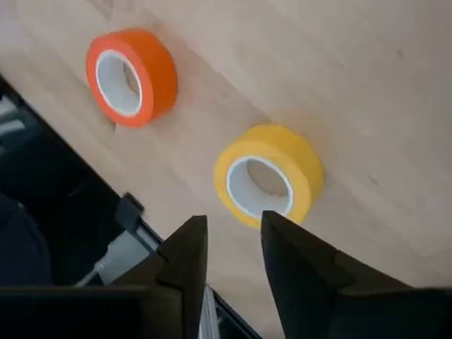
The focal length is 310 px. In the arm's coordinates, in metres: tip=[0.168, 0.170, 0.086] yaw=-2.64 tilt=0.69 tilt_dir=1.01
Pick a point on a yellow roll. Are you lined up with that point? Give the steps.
Yellow roll: pixel (272, 146)
Going straight down, the gripper lands at: (317, 125)
Offset right in the image ≈ -0.015 m
Offset up in the image ≈ -0.007 m
Image right, in the arm's axes = (cos(yaw), sin(yaw)) = (cos(-2.64), sin(-2.64)) = (-0.877, -0.481)
Image up, in the arm's axes = (-sin(yaw), cos(yaw)) = (0.481, -0.877)
Move = offset right × image right + offset up × image up = -0.015 × (-0.877, -0.481) + (-0.007) × (0.481, -0.877) = (0.010, 0.013) m
New position = tip + move = (0.168, 0.170) + (0.010, 0.013) = (0.178, 0.183) m
Length of the move = √(0.010² + 0.013²) = 0.016 m
Lined up (within 0.02 m)? 0.016 < 0.02, so yes
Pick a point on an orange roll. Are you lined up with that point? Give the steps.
Orange roll: pixel (130, 47)
Going straight down, the gripper lands at: (317, 125)
Offset right in the image ≈ -0.112 m
Offset up in the image ≈ 0.027 m
Image right, in the arm's axes = (cos(yaw), sin(yaw)) = (cos(-2.64), sin(-2.64)) = (-0.877, -0.481)
Image up, in the arm's axes = (-sin(yaw), cos(yaw)) = (0.481, -0.877)
Move = offset right × image right + offset up × image up = -0.112 × (-0.877, -0.481) + 0.027 × (0.481, -0.877) = (0.111, 0.030) m
New position = tip + move = (0.168, 0.170) + (0.111, 0.030) = (0.279, 0.200) m
Length of the move = √(0.111² + 0.030²) = 0.115 m
Lined up (within 0.02 m)? 0.115 ≥ 0.02, so no
